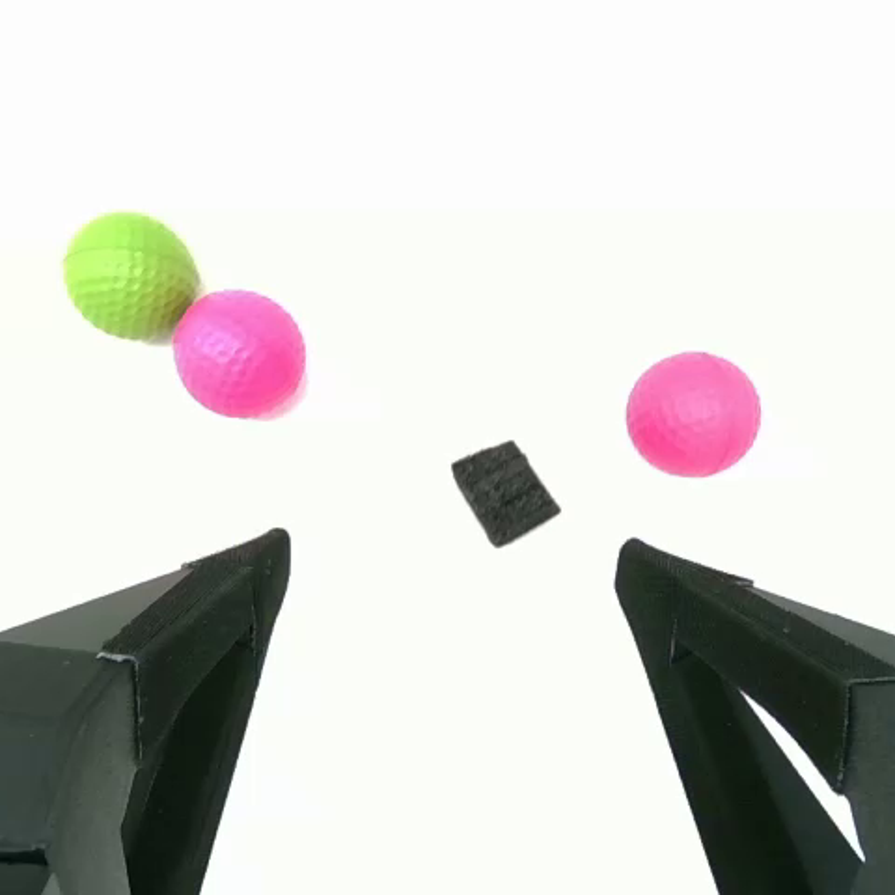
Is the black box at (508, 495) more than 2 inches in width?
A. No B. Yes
A.
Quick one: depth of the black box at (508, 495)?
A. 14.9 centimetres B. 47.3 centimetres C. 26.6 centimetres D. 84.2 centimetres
C.
